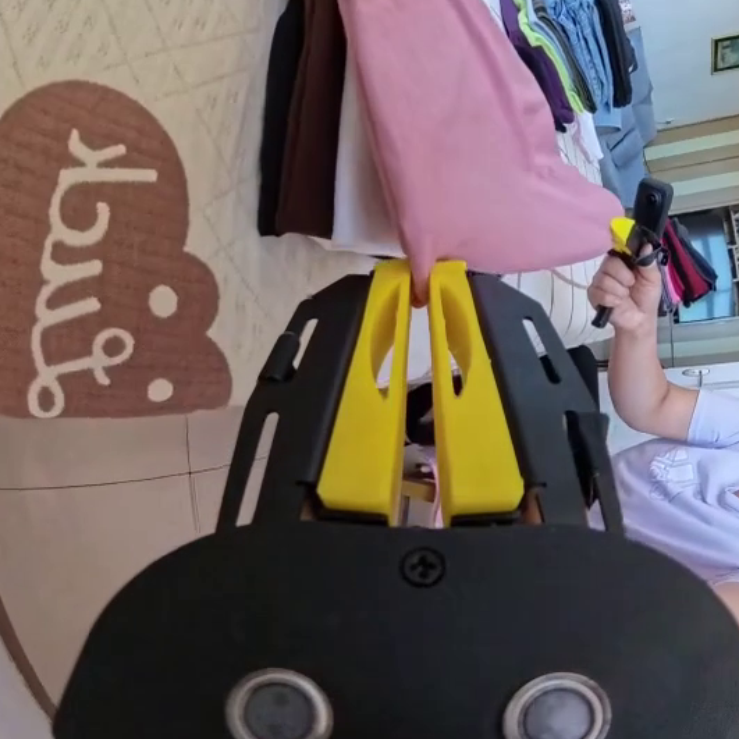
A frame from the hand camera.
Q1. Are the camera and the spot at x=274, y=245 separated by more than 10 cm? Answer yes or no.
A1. yes

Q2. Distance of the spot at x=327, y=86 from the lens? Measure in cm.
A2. Roughly 17.0 cm.

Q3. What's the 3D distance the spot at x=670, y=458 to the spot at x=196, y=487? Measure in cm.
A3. Estimated: 87.8 cm.

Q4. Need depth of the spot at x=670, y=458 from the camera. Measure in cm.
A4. Roughly 57.8 cm.

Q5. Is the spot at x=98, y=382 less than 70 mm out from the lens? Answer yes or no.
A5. no

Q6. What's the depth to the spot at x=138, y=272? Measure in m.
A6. The camera is 0.163 m from the spot at x=138, y=272.

